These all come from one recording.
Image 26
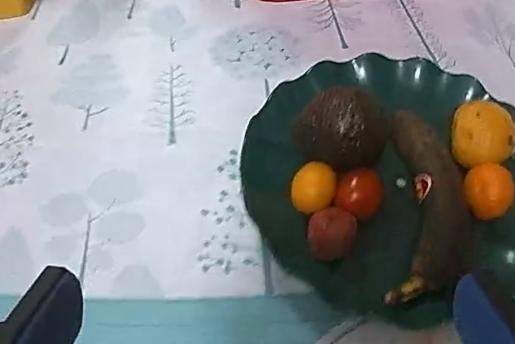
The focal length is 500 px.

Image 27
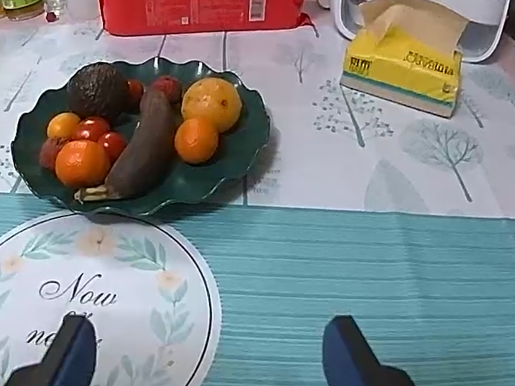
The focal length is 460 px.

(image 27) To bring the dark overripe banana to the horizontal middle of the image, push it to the right.
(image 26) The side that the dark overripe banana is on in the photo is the right.
